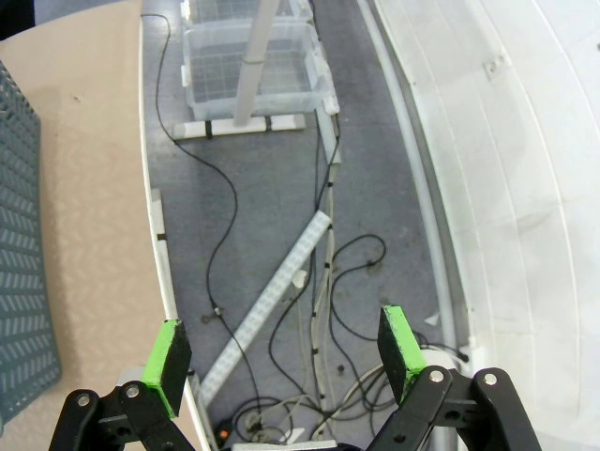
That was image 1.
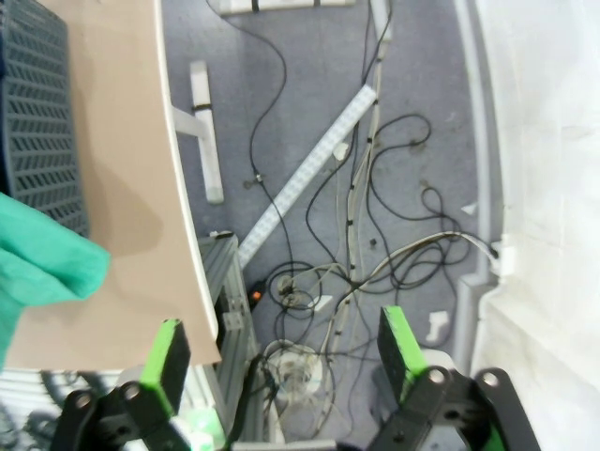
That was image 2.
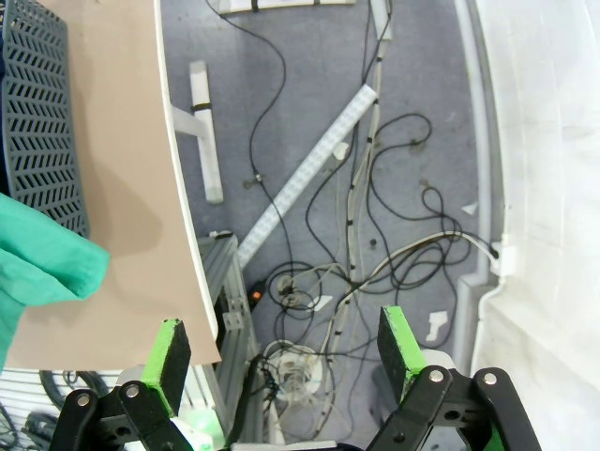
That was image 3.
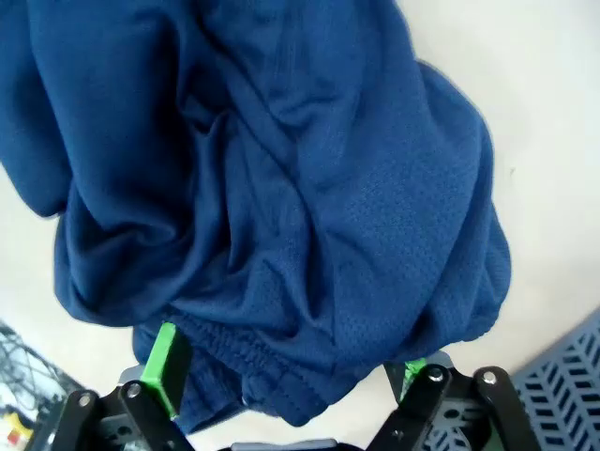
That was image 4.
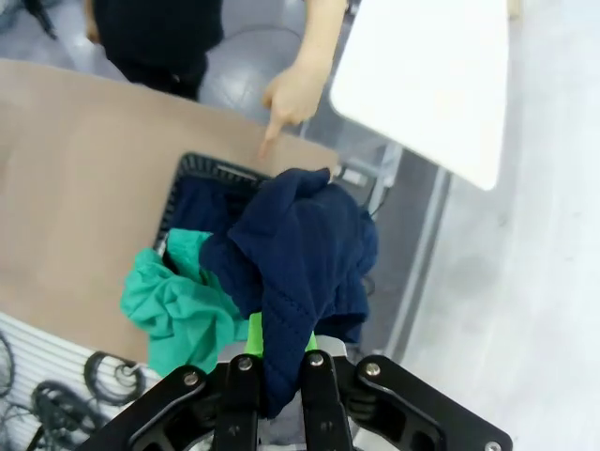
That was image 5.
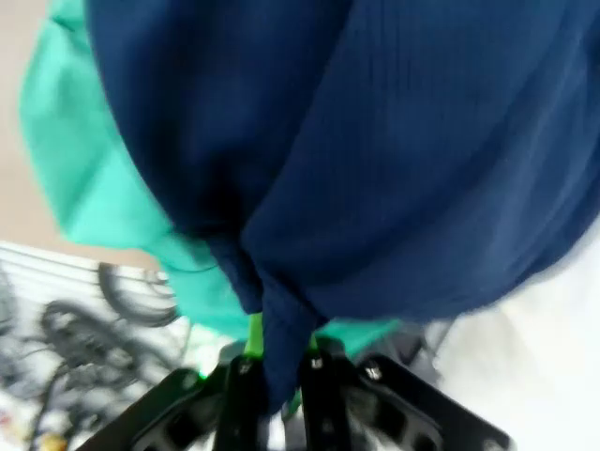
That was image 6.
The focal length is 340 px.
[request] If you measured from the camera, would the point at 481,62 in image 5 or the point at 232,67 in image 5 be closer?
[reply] The point at 481,62 in image 5
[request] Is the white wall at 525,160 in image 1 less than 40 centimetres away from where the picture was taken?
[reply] No
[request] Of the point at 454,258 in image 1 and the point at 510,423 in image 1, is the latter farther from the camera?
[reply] No
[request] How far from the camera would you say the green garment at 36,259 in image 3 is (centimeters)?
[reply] 20.6 centimetres
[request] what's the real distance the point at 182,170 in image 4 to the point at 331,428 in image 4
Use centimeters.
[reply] 24.6 centimetres
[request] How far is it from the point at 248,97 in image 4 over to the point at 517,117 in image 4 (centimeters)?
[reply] 12.0 centimetres
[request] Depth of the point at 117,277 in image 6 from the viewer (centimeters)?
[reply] 51.3 centimetres
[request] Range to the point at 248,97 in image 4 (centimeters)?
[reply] 10.8 centimetres
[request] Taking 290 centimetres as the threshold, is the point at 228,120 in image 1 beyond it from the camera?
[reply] No
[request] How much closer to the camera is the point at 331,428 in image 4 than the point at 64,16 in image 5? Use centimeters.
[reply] 101.6 centimetres
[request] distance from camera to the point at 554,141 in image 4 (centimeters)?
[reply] 13.1 centimetres
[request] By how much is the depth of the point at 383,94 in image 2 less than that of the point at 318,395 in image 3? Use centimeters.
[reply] 25.3 centimetres
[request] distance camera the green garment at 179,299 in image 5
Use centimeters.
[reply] 46.8 centimetres
